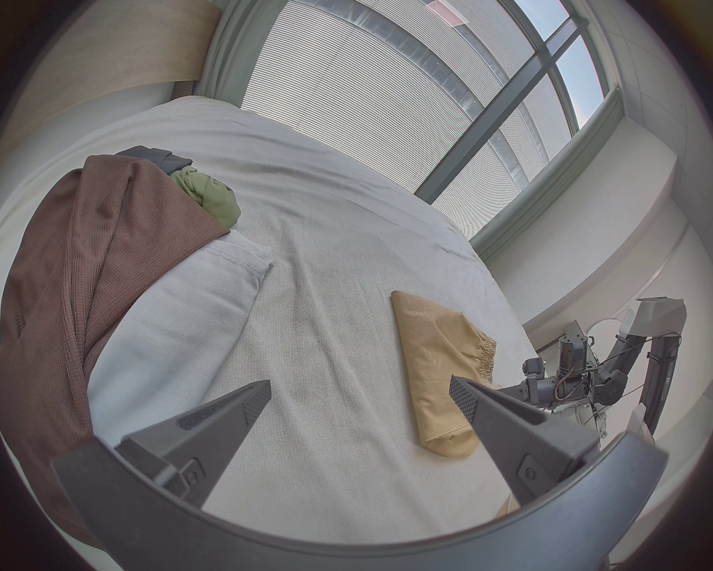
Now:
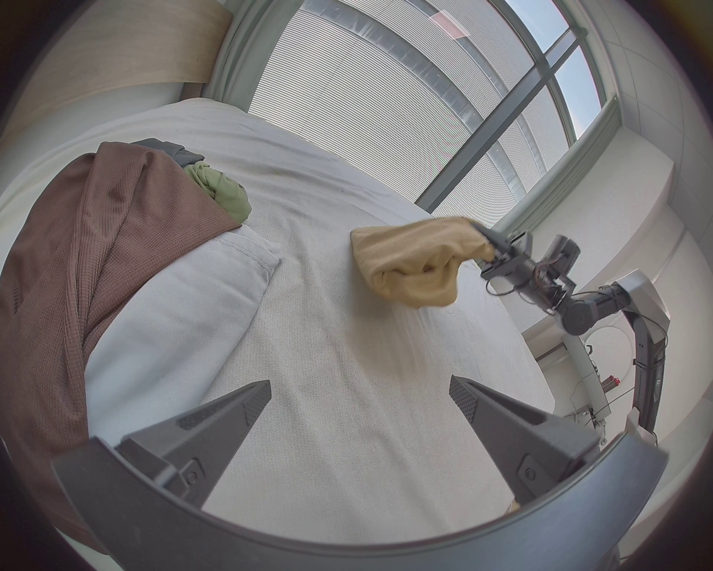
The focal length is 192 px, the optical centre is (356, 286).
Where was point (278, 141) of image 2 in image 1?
[271, 136]
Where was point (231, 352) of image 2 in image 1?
[224, 361]
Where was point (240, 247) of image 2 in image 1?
[227, 255]
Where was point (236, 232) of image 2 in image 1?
[224, 239]
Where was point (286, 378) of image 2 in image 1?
[277, 385]
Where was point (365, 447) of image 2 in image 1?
[356, 449]
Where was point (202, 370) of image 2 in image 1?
[195, 380]
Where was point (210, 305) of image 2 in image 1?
[200, 317]
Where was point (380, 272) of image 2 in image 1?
moved
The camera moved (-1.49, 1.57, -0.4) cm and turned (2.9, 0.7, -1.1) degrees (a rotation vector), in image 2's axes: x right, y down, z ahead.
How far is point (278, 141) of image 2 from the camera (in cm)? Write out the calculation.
Match in image 1: (271, 136)
Lens distortion: too large to triangulate
Depth: about 56.6 cm
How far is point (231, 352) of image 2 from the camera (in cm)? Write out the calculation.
Match in image 1: (224, 361)
Lens distortion: too large to triangulate
Depth: about 15.4 cm
